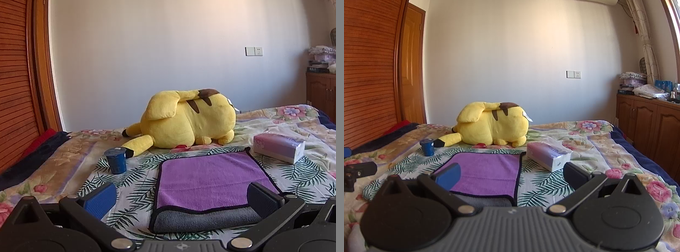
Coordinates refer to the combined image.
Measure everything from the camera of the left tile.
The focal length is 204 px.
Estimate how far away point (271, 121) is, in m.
0.982
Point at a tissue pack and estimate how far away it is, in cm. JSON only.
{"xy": [279, 147], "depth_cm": 55.2}
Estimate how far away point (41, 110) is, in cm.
79.1
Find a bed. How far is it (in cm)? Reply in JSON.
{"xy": [304, 122], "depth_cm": 90.5}
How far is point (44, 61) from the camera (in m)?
1.447
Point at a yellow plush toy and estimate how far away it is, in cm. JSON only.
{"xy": [189, 120], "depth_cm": 77.6}
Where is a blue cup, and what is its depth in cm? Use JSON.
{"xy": [116, 160], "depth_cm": 55.9}
